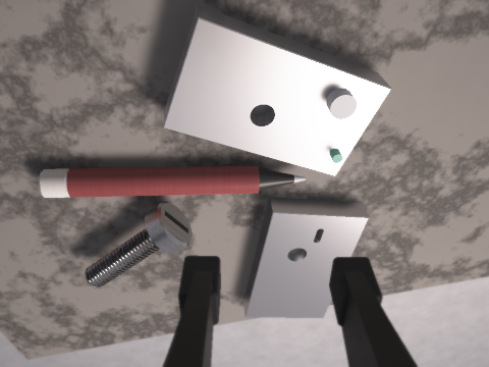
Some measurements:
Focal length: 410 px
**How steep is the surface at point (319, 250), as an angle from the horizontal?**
0 deg

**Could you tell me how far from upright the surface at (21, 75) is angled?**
90 deg

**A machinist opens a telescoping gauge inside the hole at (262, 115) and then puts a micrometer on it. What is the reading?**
1.2 centimeters

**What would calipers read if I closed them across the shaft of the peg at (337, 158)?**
0.5 centimeters

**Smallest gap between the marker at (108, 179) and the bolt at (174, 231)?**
0.8 centimeters

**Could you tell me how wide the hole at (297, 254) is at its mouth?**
1.3 centimeters

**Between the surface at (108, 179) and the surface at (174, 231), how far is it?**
4.7 centimeters

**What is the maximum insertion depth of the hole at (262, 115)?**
1.1 centimeters

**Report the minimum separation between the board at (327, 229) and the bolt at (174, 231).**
4.7 centimeters

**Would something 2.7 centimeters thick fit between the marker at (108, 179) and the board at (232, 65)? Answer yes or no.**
no

